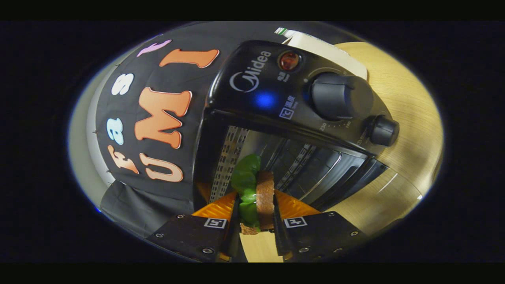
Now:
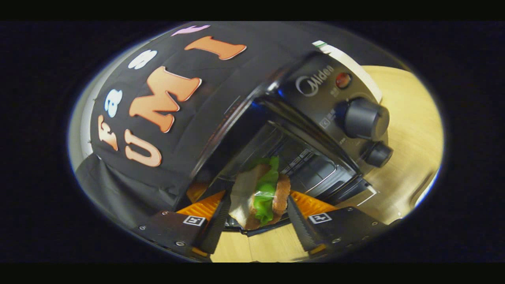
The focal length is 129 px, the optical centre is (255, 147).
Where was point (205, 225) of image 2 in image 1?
on the gripper
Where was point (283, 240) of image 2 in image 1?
hidden
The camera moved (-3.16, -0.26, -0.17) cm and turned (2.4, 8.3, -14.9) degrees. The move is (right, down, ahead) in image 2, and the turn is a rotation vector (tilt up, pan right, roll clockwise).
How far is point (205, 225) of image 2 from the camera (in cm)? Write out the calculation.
Match in image 1: it moves with the camera, so can't triangulate
Depth ~ 6.6 cm
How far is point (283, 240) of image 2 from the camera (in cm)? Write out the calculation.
Match in image 1: hidden, so can't triangulate
Depth ~ 19.0 cm
